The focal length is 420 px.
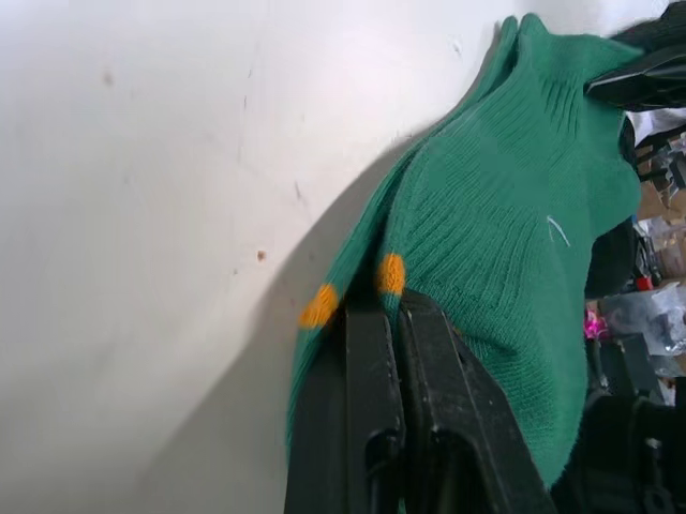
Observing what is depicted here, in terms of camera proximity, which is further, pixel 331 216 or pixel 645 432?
pixel 645 432

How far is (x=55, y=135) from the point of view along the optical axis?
0.226 ft

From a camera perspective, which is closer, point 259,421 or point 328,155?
point 259,421

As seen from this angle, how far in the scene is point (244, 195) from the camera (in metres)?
0.09

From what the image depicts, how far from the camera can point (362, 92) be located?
11.6 centimetres

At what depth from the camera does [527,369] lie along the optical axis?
10.0 centimetres

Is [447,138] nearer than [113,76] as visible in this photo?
No

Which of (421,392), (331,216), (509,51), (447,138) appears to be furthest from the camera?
(509,51)

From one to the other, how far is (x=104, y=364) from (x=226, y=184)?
0.04 meters

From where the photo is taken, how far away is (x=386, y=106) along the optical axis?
119mm

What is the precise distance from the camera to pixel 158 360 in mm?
73

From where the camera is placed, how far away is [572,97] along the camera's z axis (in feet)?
0.58

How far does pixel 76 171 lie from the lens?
0.230ft

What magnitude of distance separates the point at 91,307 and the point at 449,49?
0.455 ft

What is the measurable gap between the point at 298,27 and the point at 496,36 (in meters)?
0.10

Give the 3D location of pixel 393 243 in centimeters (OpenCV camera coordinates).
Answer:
(1.1, -0.3, 9.2)

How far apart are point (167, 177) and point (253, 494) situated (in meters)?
0.06

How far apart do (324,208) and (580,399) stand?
90 mm

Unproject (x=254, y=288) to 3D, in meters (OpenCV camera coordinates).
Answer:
(-0.018, 0.006, 0.086)

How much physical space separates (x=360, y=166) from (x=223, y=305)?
0.163ft

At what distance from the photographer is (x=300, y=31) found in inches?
4.25

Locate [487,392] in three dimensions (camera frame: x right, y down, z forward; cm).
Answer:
(2.2, 2.0, 6.3)

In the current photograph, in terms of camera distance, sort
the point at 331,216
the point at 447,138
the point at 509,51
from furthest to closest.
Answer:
1. the point at 509,51
2. the point at 447,138
3. the point at 331,216
